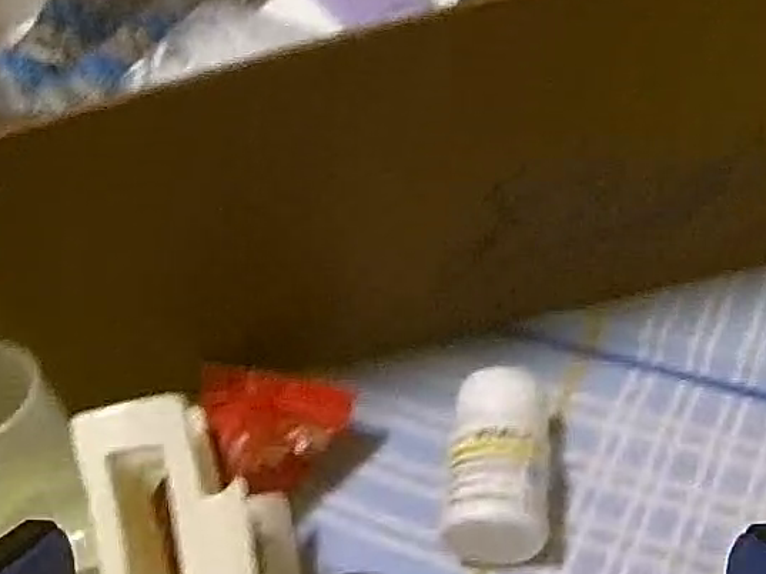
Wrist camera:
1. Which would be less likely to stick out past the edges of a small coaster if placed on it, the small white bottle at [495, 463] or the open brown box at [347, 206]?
The small white bottle
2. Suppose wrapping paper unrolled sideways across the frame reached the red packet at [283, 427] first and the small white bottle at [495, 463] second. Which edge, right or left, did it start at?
Left
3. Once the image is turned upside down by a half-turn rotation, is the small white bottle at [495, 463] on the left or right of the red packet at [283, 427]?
Left
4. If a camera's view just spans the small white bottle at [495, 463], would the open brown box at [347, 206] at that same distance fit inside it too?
No
